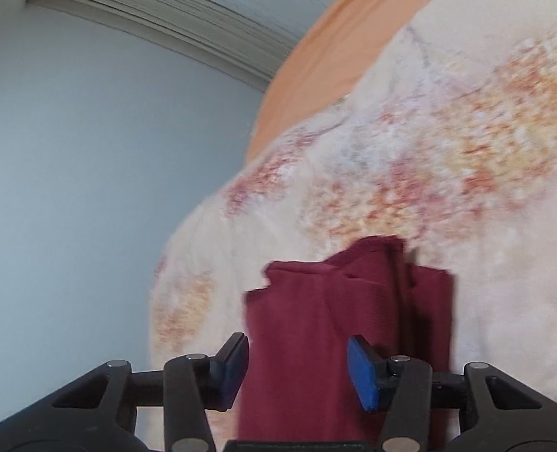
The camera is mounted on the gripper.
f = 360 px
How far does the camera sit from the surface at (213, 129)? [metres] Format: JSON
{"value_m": 2.267}
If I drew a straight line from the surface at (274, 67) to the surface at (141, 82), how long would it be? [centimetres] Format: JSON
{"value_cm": 94.2}
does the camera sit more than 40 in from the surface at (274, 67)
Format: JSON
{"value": true}
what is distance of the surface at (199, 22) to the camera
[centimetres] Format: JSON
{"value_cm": 216.6}
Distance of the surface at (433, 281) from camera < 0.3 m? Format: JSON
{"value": true}
